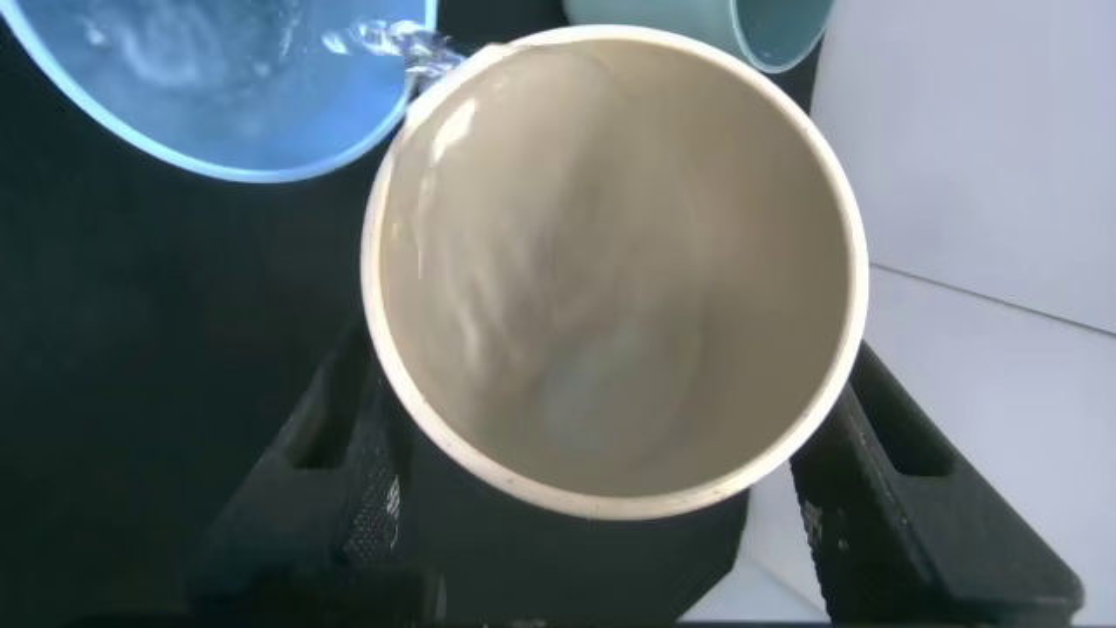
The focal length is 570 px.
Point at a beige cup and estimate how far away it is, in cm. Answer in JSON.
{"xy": [614, 259], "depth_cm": 12.1}
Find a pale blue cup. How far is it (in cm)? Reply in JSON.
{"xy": [262, 110], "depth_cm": 17.3}
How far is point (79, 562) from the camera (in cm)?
21.7
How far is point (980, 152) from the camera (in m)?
0.380
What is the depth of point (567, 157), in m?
0.109
